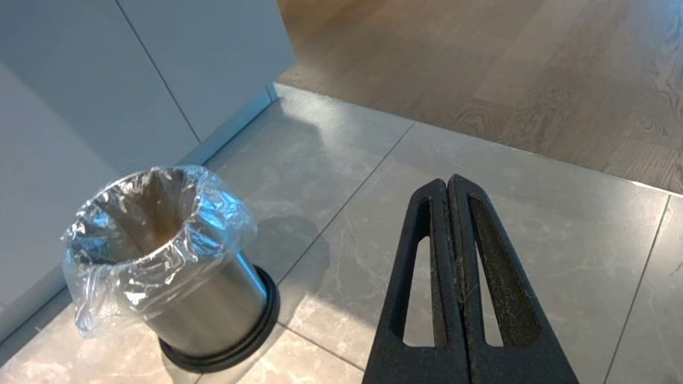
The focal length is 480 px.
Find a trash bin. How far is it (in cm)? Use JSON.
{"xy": [158, 268], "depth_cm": 62.3}
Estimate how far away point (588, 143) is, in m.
1.054
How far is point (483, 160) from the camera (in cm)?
106.1
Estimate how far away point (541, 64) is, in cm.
126.2
